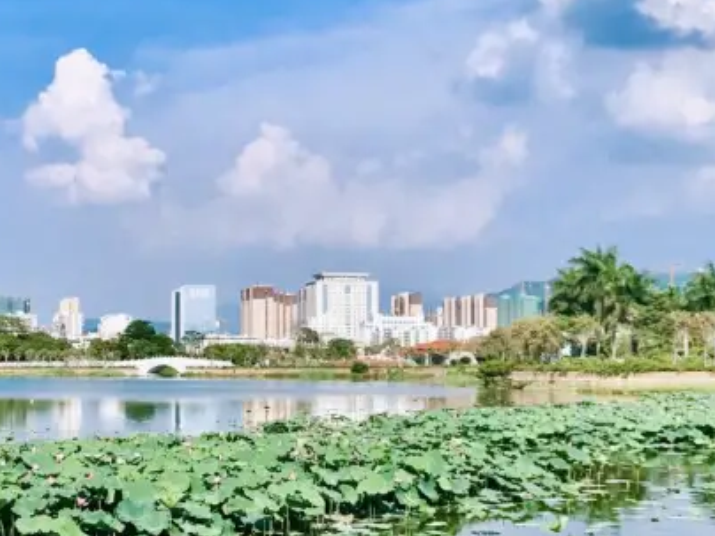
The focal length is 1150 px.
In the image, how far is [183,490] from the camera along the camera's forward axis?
8.36m

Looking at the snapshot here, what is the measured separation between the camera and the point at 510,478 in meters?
12.2

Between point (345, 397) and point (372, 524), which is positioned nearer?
point (372, 524)

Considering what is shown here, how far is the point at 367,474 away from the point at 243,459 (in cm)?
114

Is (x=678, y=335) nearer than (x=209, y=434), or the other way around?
(x=209, y=434)

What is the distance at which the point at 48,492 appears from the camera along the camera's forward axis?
8.02 meters

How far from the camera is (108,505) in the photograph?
8391 mm

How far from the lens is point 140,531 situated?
7984mm

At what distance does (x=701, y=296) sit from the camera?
212 feet

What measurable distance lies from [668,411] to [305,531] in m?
12.2

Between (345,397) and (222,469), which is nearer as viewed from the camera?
(222,469)

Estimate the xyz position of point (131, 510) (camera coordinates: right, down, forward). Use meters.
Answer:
(-1.56, 1.68, 7.77)

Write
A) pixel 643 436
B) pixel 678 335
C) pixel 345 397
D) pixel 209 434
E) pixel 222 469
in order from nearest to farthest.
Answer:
pixel 222 469 → pixel 209 434 → pixel 643 436 → pixel 345 397 → pixel 678 335

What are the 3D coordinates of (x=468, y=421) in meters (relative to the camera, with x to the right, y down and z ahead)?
(1.70, 2.40, 17.99)

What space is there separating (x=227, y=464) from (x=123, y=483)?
1.78 meters

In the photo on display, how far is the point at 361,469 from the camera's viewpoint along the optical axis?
10.5m

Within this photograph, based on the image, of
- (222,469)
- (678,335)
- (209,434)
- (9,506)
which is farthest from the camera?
(678,335)

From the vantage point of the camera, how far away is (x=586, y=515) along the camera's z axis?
35.8 ft

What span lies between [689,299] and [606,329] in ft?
21.5

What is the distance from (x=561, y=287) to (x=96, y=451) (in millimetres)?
53500

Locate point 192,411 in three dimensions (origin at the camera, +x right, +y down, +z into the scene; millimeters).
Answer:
(-4597, 3983, 31437)

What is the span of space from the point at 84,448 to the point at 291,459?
2.09m

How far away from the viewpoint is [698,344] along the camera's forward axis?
64.3 m
